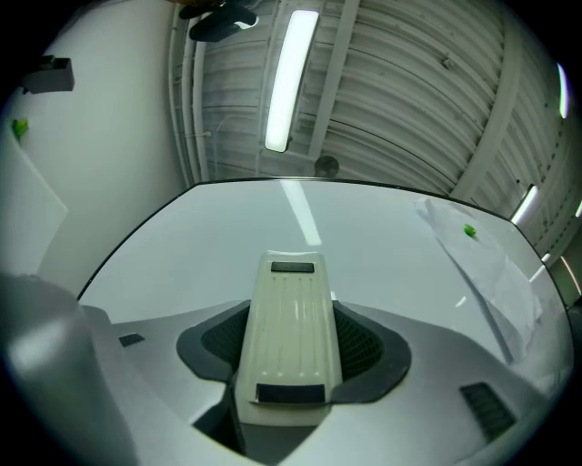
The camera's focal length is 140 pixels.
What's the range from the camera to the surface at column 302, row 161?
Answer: Close to 49 inches.
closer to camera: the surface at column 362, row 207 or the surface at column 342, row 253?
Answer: It's the surface at column 342, row 253.
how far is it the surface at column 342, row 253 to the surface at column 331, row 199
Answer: I'd say 4 inches.
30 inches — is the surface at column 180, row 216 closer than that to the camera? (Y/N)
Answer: Y.
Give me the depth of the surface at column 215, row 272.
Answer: Approximately 5 inches.
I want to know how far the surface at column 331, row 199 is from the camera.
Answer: It's 8 inches away.
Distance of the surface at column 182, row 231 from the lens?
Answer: I'd say 8 inches.
